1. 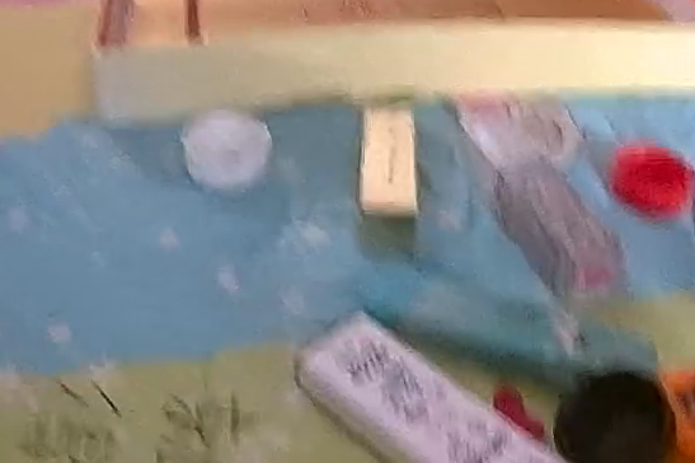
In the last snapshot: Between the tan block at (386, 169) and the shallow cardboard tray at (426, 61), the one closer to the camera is the tan block.
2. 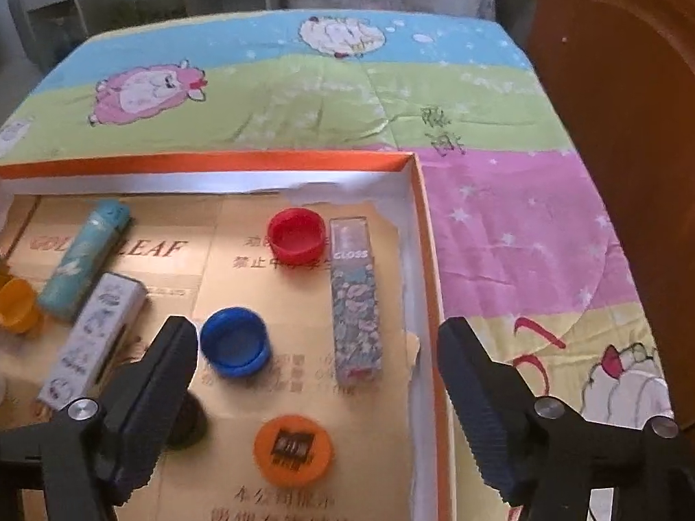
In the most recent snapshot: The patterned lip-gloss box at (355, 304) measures 1.9 centimeters across.
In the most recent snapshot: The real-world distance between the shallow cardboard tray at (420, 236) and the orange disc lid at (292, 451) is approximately 11.3 centimeters.
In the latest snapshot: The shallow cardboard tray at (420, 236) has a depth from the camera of 19.8 centimeters.
